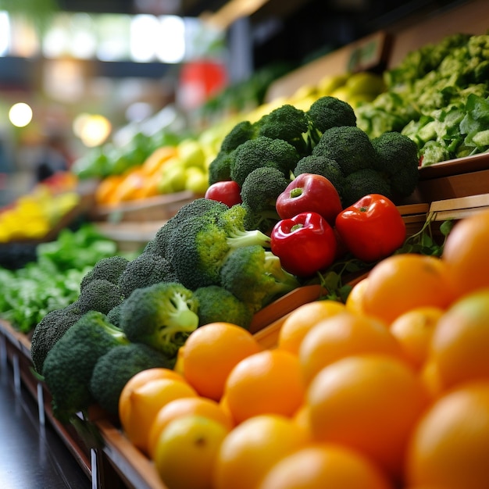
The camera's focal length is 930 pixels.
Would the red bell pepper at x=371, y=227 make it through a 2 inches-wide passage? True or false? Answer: False.
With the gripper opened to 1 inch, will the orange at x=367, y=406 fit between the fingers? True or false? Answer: False.
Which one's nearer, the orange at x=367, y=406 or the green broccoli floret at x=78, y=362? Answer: orange
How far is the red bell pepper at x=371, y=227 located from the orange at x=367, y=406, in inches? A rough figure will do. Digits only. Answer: 12
